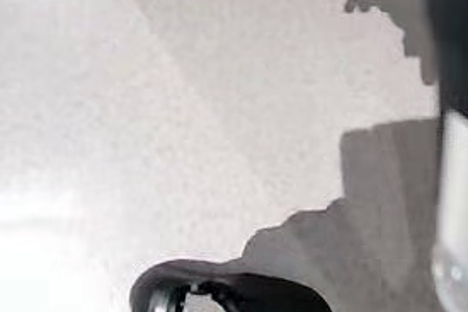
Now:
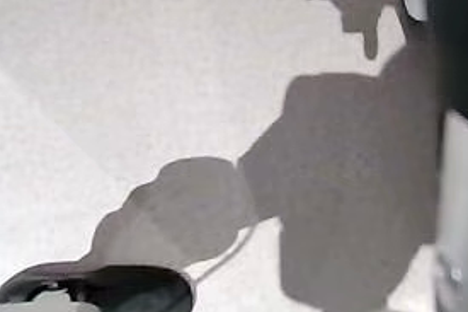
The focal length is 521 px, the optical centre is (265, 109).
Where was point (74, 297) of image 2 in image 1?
[221, 305]
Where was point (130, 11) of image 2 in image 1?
[299, 5]
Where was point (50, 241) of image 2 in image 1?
[192, 235]
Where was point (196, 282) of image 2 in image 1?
[336, 311]
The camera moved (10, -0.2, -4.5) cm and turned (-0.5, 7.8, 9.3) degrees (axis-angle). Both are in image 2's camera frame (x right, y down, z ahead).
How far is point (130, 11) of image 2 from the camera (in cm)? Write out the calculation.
Match in image 1: (299, 5)
Lens distortion: small
Without the rotation = (299, 5) rotated by (0.5, -7.8, -9.3) degrees = (211, 2)
Parallax in x = 211 - 130 = 81 px
Pixels from centre = 211 - 265 = -54 px
Depth = (focal length * move right - pixels from centre * move ahead) / parallax = (521 * 10 - (-54) * (-4.5)) / 81 = (5210 - 243) / 81 = 4967 / 81 = 61.3 cm
